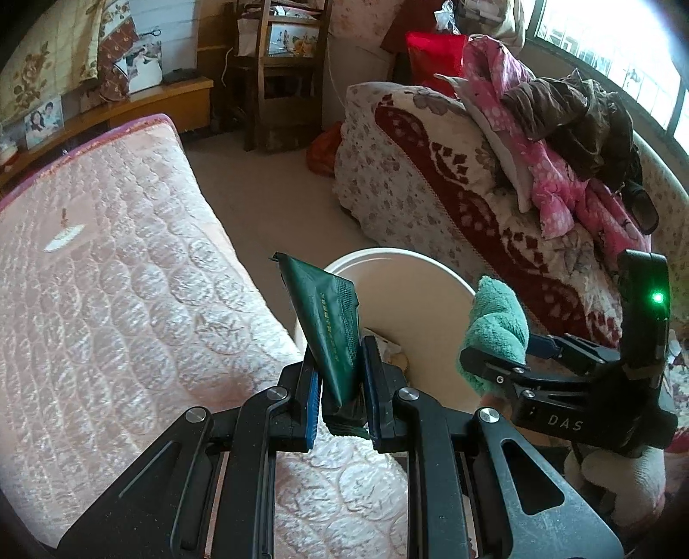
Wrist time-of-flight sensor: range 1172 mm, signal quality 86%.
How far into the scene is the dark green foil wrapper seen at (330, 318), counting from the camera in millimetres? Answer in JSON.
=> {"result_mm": 100}
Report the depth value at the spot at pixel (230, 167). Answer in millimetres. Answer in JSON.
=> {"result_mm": 1082}
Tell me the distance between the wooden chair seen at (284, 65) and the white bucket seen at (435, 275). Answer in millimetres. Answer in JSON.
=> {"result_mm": 1245}
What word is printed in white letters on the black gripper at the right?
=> DAS
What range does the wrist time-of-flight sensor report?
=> The wrist time-of-flight sensor reports a range of 1172 mm.
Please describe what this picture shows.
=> A black gripper holds a dark green wrapper near a white bin, between a pale pink quilted mattress and a sofa piled with clothes and fabric, while a second gripper holds a teal fluffy cloth.
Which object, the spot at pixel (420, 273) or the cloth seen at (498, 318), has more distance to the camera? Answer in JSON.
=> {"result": "spot at pixel (420, 273)"}
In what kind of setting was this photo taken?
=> A cluttered domestic room
